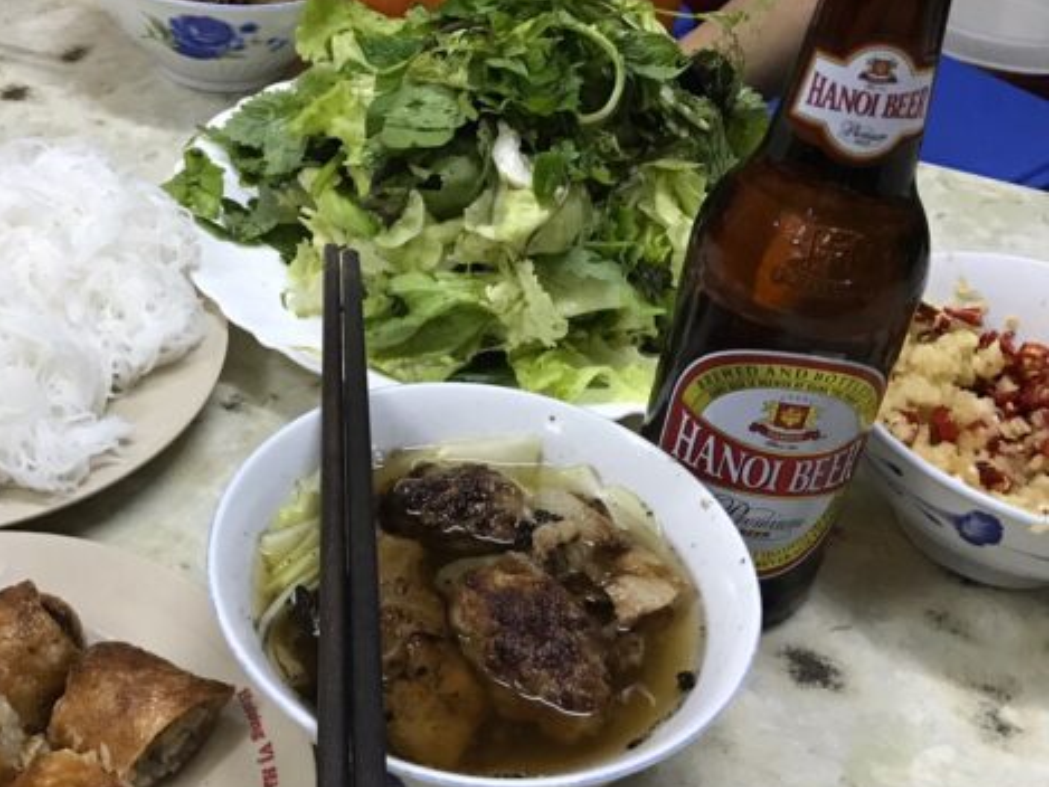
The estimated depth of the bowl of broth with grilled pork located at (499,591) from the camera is 523 mm.
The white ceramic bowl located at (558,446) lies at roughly 572 mm from the camera.
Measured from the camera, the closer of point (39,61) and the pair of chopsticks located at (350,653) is the pair of chopsticks located at (350,653).
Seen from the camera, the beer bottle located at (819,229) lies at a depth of 522 mm.
